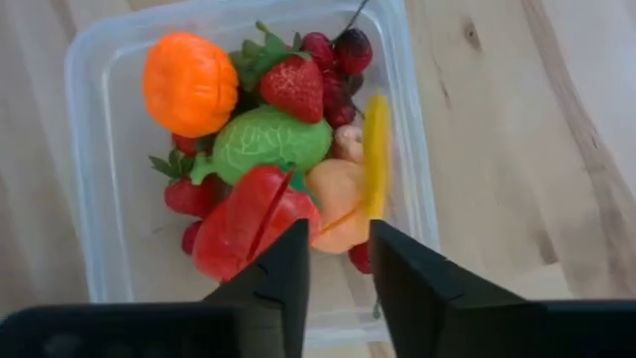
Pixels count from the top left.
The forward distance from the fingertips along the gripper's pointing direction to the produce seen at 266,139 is 64mm.
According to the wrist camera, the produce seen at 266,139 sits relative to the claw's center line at 16mm up.
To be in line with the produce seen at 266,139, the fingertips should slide 36mm to the left.
